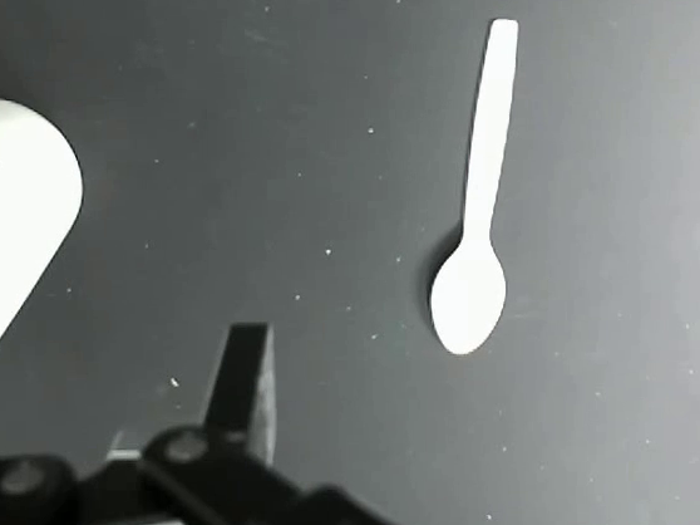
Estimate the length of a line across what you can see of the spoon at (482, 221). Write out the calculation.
True span ≈ 13.3 cm
Opposite edges: (456, 353), (516, 52)
Span in pixels = √((516 − 456)² + (353 − 52)²) = 307 px
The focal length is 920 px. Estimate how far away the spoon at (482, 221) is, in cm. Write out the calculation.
Depth = focal length × true span ÷ span in pixels = 920 × 13.3 ÷ 307 = 39.9 cm
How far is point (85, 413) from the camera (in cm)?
42.6
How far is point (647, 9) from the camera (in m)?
0.363
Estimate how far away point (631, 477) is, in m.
0.438
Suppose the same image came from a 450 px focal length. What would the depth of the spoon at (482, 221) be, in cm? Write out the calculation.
Depth = focal length × true span ÷ span in pixels = 450 × 13.3 ÷ 307 = 19.5 cm
